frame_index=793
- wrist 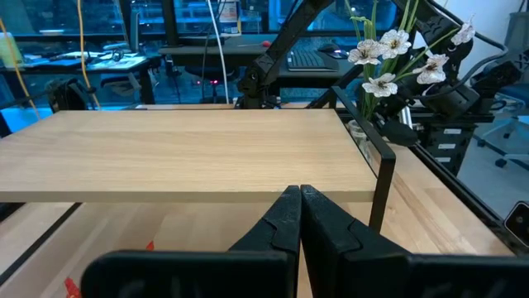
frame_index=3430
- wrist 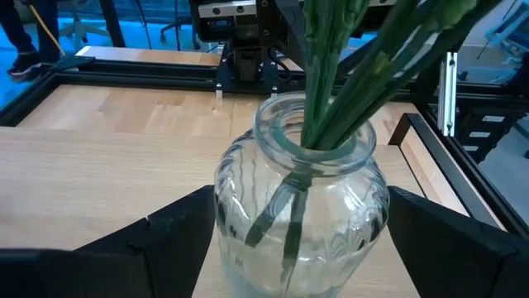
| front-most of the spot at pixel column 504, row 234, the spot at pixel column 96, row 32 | The spot at pixel column 504, row 234. |
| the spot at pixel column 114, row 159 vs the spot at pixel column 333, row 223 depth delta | 108 millimetres. |
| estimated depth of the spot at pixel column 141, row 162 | 192 millimetres. |
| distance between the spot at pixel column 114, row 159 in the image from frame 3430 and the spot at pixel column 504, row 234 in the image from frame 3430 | 211 millimetres. |
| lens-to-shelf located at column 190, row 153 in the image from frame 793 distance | 275 millimetres. |
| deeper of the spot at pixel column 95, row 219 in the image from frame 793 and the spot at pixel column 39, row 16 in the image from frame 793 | The spot at pixel column 39, row 16 in the image from frame 793. |
